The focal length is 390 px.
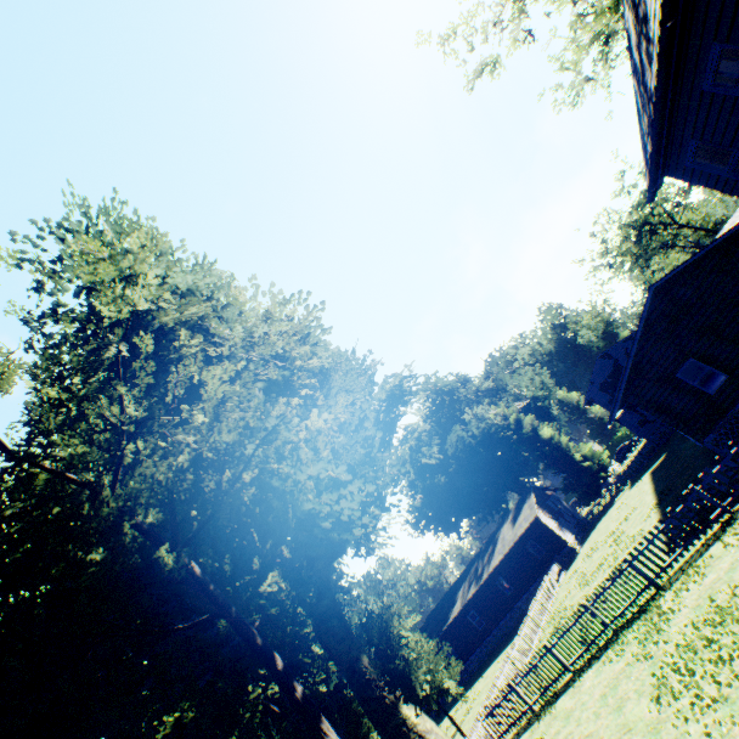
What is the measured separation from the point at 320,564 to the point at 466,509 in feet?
89.4

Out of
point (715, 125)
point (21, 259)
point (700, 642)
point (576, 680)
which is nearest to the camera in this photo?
point (715, 125)

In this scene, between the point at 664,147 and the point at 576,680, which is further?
the point at 576,680

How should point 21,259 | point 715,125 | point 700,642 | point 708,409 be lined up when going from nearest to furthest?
1. point 715,125
2. point 700,642
3. point 708,409
4. point 21,259

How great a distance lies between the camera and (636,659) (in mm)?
11336

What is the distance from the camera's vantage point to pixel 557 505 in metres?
42.0

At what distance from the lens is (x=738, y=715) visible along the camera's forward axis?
22.0 feet

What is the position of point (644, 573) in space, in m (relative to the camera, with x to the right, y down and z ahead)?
(10.07, 7.45, 14.12)

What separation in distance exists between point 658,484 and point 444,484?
2716cm

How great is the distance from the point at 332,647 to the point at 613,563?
1748cm

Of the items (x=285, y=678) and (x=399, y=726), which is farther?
(x=399, y=726)

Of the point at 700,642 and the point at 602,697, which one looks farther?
the point at 602,697

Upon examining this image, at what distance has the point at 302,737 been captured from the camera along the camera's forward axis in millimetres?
49633

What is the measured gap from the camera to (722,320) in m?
17.5

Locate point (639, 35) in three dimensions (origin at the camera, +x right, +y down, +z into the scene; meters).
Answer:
(5.27, -6.49, 7.66)

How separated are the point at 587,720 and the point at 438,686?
10824mm

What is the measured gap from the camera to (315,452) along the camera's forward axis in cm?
2373

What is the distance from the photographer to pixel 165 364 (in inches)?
740

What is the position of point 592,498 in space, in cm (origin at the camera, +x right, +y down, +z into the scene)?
(2460, 1429, 4264)

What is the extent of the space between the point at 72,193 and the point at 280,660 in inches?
1023

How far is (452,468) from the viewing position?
5319cm

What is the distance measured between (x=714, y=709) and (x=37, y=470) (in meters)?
16.5

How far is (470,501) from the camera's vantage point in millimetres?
50332
